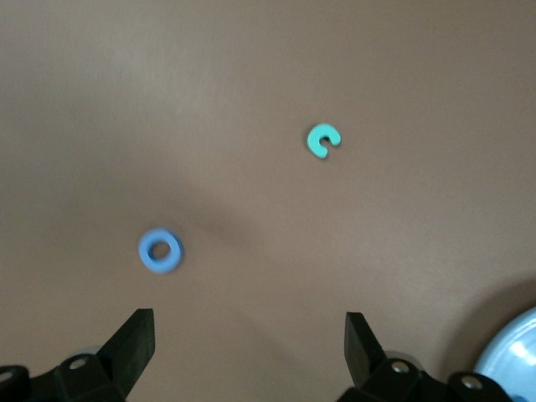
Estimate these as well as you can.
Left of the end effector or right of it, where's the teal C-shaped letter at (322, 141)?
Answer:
Right
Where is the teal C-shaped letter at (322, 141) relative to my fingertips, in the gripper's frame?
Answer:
Right 5.2 cm, up 10.4 cm, forward 10.6 cm
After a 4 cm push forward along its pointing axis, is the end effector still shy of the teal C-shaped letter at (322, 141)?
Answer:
Yes
